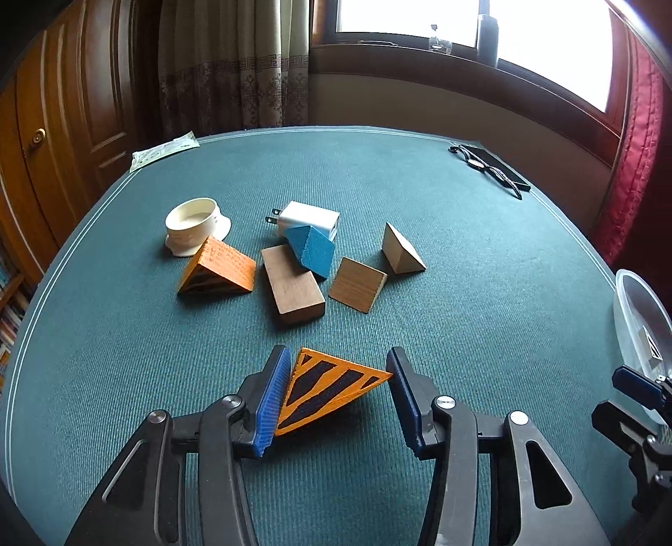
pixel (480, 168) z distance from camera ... 36.2cm
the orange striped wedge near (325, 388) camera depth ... 9.8cm
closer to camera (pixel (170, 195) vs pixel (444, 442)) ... pixel (444, 442)
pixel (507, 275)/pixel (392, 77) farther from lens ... pixel (392, 77)
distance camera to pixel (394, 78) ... 57.6cm
